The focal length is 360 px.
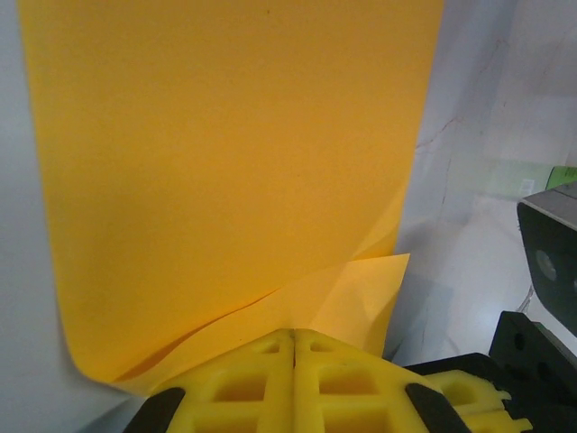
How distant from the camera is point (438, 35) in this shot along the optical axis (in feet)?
0.38

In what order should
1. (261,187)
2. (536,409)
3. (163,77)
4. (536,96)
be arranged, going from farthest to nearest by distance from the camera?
(536,96) > (536,409) > (261,187) > (163,77)

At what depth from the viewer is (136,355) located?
0.06m

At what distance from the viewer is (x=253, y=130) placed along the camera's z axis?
0.226 feet

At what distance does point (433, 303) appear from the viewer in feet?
0.60

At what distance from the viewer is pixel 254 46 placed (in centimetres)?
6.4

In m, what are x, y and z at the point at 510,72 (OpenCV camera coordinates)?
(0.119, -0.077, 0.188)

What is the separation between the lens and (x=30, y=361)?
0.164ft

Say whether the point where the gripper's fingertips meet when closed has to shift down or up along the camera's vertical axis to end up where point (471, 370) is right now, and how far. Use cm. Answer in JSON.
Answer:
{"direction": "down", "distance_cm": 2.1}

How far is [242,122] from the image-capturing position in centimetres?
6.6

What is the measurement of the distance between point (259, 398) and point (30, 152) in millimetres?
59

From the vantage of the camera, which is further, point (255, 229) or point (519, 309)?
point (519, 309)

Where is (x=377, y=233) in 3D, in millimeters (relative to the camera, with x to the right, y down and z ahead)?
(29, 6, 116)

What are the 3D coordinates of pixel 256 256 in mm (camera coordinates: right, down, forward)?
(-7, 9, 77)

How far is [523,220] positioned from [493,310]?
0.27 metres

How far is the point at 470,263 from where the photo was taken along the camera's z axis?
0.22 meters

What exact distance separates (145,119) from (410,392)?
0.06 metres

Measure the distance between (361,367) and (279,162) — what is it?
45mm

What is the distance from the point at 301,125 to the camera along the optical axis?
78 mm

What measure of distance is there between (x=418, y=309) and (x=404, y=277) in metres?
0.04

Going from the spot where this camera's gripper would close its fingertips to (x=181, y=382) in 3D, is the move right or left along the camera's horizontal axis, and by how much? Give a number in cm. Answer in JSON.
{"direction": "left", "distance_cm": 2.2}

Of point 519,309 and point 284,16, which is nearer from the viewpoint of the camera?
point 284,16

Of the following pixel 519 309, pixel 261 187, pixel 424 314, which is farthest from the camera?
pixel 519 309

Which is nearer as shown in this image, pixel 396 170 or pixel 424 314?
pixel 396 170

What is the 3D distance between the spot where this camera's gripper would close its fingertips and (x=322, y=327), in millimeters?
13

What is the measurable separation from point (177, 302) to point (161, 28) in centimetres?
4.6

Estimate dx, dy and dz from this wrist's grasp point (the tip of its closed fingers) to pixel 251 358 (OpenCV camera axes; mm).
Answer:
(-9, -5, -19)
